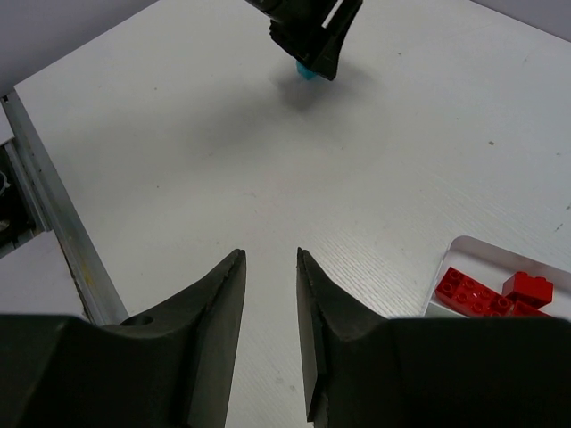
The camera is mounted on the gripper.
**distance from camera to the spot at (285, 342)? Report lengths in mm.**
366 millimetres

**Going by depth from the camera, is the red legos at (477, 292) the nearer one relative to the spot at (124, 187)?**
Yes

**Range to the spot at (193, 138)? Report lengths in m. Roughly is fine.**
0.53 metres

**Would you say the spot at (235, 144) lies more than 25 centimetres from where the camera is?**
Yes

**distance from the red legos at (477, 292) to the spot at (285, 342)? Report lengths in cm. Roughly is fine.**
20 centimetres

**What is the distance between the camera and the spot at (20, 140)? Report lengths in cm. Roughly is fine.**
61 centimetres

